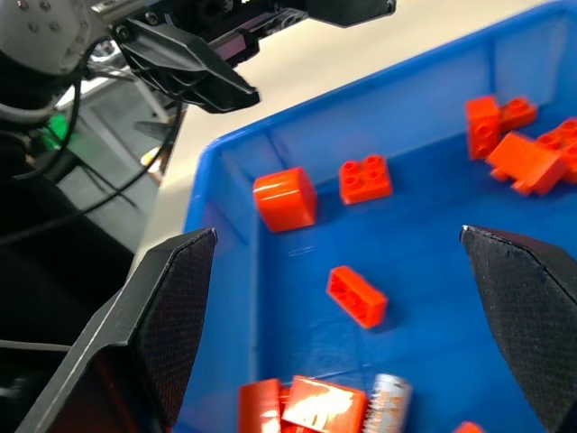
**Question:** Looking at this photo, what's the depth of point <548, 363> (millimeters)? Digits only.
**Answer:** 67

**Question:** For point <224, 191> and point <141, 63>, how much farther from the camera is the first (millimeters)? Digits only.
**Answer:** 97

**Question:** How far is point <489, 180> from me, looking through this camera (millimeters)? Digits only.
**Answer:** 203

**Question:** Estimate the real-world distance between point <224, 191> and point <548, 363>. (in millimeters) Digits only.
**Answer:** 197

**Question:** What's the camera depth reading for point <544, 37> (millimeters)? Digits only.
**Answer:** 205

